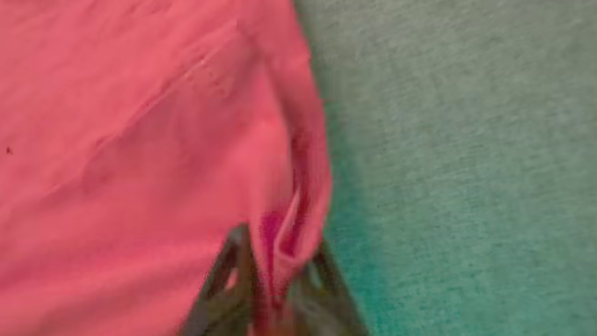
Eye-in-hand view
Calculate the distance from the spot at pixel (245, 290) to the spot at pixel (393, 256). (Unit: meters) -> 0.054 m
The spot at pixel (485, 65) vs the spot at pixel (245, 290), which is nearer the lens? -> the spot at pixel (245, 290)
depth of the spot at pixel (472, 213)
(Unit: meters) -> 0.116 m
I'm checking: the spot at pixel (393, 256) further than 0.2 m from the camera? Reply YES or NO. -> NO
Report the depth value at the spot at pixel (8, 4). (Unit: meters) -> 0.166 m
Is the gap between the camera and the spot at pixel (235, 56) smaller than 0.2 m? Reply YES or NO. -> YES
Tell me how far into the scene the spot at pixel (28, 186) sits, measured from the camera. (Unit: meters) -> 0.141 m
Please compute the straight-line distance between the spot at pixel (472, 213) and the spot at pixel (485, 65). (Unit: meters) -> 0.039 m
